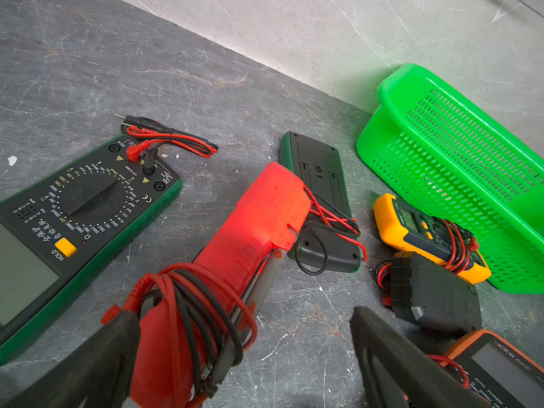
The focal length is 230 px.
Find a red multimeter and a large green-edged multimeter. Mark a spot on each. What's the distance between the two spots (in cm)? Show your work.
Red multimeter: pixel (258, 226), depth: about 16.0 cm
Large green-edged multimeter: pixel (43, 240), depth: about 15.9 cm
Gap in the image plane: about 15.1 cm
Depth gap = 16.0 - 15.9 = 0.1 cm
Total distance = sqrt(gap in the image plane^2 + depth gap^2) = sqrt(15.1^2 + 0.1^2) = 15.1 cm
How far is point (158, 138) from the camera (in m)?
0.25
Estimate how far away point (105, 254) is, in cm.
17.5
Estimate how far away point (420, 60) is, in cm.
43.2
